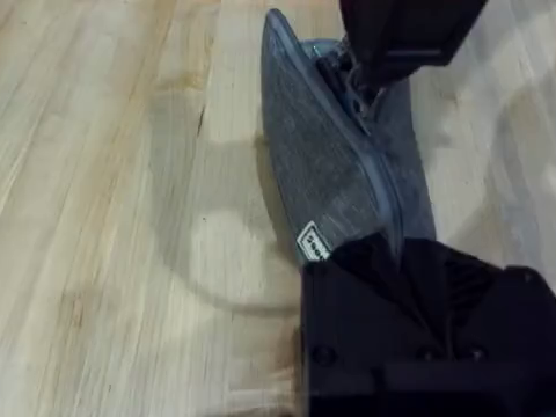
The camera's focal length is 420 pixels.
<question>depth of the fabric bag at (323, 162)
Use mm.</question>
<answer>Depth: 216 mm.</answer>
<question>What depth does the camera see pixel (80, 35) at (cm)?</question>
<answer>Close to 41.4 cm.</answer>
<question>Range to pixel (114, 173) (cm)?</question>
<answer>That's 33.1 cm.</answer>
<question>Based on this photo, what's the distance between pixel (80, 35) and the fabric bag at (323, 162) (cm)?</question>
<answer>32.4 cm or so.</answer>
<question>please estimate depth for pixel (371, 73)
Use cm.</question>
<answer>I'd say 17.5 cm.</answer>
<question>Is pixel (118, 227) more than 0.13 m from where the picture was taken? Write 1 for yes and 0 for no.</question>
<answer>1</answer>
